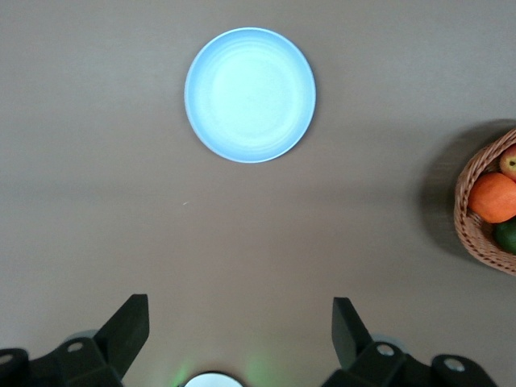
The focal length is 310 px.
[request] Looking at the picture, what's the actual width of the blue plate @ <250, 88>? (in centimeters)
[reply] 20.0 cm
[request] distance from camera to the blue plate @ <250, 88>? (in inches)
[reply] 19.2 in
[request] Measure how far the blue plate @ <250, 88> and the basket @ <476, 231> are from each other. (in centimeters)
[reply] 44.3 cm
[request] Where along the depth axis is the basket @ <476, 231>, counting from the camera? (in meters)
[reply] 0.520 m
